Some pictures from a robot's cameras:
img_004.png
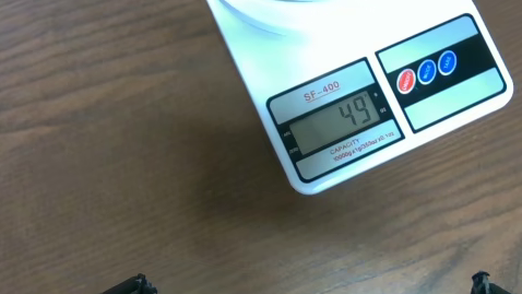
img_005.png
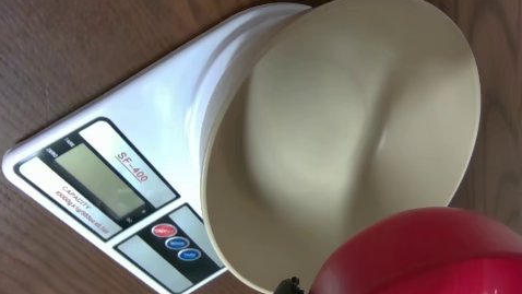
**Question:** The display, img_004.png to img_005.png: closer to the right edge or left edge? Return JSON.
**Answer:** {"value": "left edge"}

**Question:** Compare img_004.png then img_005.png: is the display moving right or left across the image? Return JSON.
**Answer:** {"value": "left"}

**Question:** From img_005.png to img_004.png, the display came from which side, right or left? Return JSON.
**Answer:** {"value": "left"}

